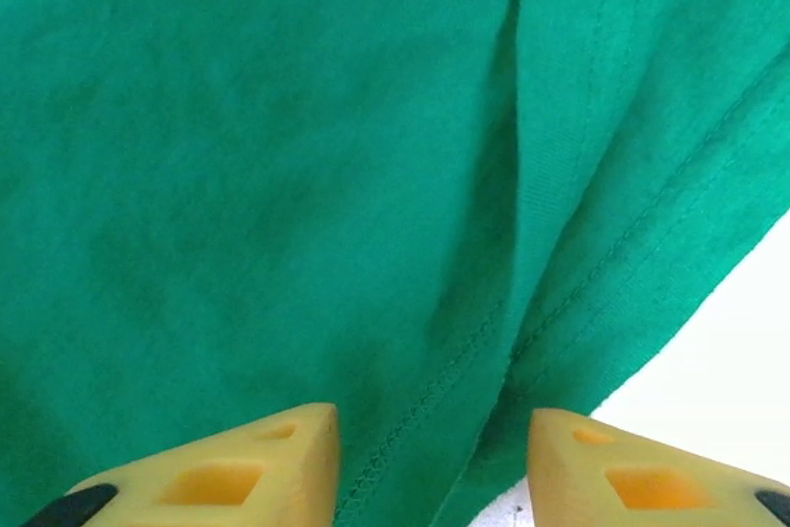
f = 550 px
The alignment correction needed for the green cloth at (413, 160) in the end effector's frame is 0.2 inches to the left and 1.6 inches up.
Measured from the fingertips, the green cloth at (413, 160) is 1.9 inches away.
